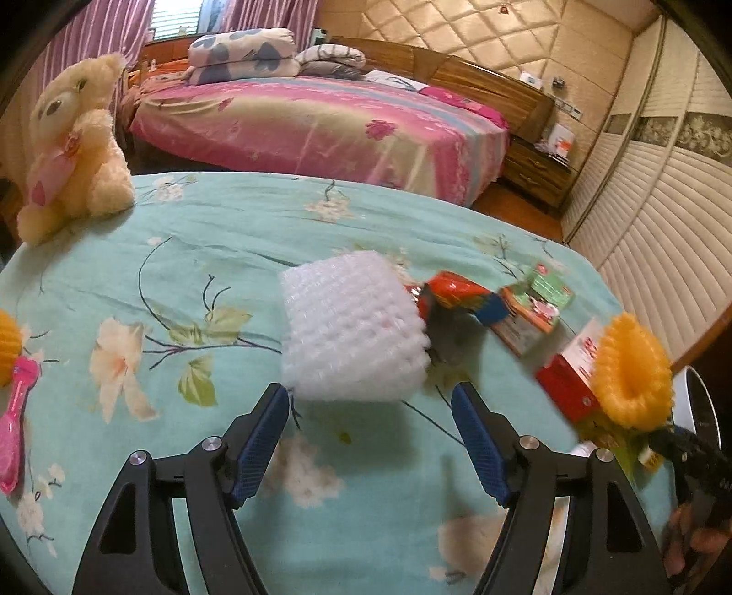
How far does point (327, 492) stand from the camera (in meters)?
0.102

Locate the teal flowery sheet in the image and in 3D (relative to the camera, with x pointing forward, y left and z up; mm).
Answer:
[238, 238], at (182, 95, 58)

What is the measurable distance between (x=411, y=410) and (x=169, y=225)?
0.221 metres

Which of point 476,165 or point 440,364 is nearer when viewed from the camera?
point 440,364

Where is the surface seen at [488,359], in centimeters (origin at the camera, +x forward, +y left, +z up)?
(16.6, -7.1, -2.3)

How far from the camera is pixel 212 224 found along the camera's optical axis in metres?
0.187

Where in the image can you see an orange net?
(632, 371)

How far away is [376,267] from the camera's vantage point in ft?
0.420

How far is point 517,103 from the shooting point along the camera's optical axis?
1.271 metres

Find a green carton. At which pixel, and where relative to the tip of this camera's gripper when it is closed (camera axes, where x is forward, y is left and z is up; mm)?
(535, 314), offset (31, -103, 39)

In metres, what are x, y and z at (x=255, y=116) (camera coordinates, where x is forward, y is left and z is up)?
(0.488, 0.264, 0.457)

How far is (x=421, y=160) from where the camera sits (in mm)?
445

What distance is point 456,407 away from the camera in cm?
10.6

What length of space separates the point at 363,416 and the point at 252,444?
0.203 ft

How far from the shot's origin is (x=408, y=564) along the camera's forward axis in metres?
0.087

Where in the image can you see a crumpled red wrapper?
[458, 293]

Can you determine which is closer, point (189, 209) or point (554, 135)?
point (189, 209)

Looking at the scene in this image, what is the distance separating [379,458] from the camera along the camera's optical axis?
116mm

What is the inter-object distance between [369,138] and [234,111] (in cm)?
38.4

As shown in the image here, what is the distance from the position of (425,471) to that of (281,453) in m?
0.064

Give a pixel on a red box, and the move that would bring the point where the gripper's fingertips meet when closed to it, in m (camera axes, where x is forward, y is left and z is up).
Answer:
(570,378), offset (0.009, -0.117, 0.001)

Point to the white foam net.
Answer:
(350, 332)

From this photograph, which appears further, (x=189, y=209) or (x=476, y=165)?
(x=476, y=165)
